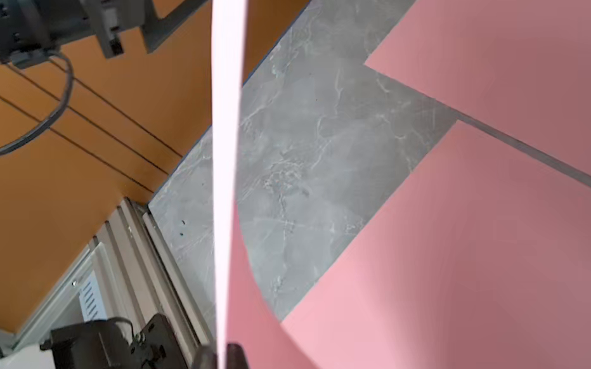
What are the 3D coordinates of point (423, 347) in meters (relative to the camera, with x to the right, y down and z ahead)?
(0.091, 0.110, 0.360)

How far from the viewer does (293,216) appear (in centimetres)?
47.1

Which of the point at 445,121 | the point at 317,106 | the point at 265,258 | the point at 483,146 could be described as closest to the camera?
the point at 483,146

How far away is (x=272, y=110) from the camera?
55.7cm

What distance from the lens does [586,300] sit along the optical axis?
12.76 inches

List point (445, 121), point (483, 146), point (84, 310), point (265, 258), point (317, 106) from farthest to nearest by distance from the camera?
point (84, 310) > point (317, 106) > point (265, 258) > point (445, 121) > point (483, 146)

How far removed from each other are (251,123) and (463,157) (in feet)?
0.87

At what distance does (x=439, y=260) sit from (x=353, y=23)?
0.30 m

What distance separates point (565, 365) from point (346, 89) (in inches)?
11.79

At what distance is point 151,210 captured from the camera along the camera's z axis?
602mm

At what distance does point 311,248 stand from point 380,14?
0.911ft

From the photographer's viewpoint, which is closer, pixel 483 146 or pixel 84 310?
pixel 483 146

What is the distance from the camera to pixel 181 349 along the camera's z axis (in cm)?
47.7

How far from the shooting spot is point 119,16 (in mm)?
192

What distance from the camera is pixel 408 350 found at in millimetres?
364

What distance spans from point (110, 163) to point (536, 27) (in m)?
0.54

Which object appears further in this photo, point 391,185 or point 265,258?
point 265,258

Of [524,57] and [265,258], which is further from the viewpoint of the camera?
[265,258]

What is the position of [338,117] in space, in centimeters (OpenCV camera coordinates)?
(4.5, -7.3, 49.3)

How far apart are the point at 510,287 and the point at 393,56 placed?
24.9 cm

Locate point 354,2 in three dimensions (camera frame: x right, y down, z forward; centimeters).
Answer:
(7.5, -22.4, 55.6)

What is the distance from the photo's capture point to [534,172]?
37.0 cm

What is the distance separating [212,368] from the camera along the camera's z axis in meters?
0.09
